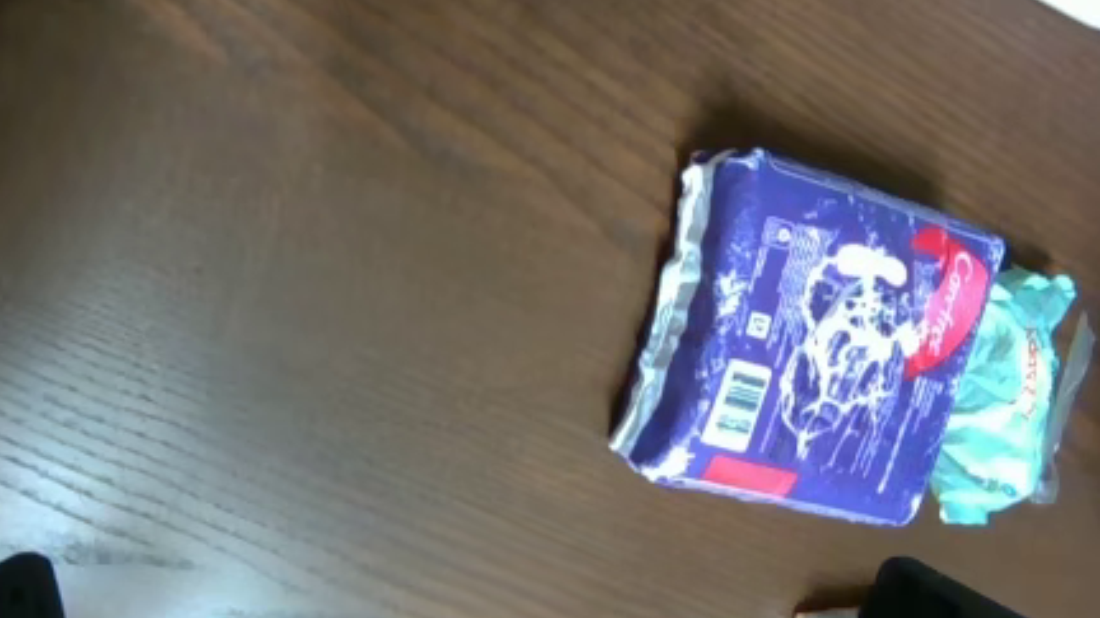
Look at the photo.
Would a line sliding down from the top of the photo reach the purple foil packet near 821,298 before the pale green packet near 1014,403?
a) yes
b) no
a
To slide the pale green packet near 1014,403 away from the centre of the photo, which side of it should you push on, left or right?
a) right
b) left
b
To shift a digital zoom from framing the pale green packet near 1014,403 to framing the purple foil packet near 821,298, which horizontal direction must the view pan in the image, left or right?
a) left
b) right
a
If the purple foil packet near 821,298 had to be moved to sit on the centre marker, should it go right or left?
a) right
b) left
b
